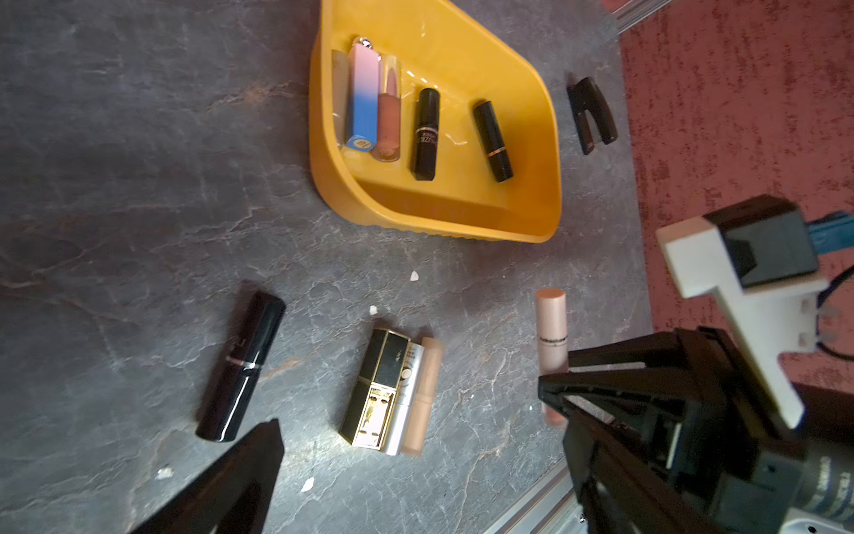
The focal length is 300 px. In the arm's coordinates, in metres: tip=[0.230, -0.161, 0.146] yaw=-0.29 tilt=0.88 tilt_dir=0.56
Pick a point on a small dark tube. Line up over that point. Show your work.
Small dark tube: at (244, 360)
Going straight down, the gripper lands at: (296, 370)
Gap right in the image ≈ -0.034 m
Gap up in the image ≈ 0.012 m
Image right, in the arm's axes = (cos(yaw), sin(yaw)) = (cos(-0.29), sin(-0.29)) = (0.958, -0.286)
Image up, in the arm's axes = (-sin(yaw), cos(yaw)) = (0.286, 0.958)
Move = gap right × image right + gap up × image up = -0.034 × (0.958, -0.286) + 0.012 × (0.286, 0.958) = (-0.029, 0.021) m
New position = tip + move = (0.230, -0.161) + (-0.029, 0.021) = (0.201, -0.140) m
Distance to move = √((-0.029)² + 0.021²) = 0.036 m
Lined up already (within 0.02 m)? 0.036 ≥ 0.02, so no
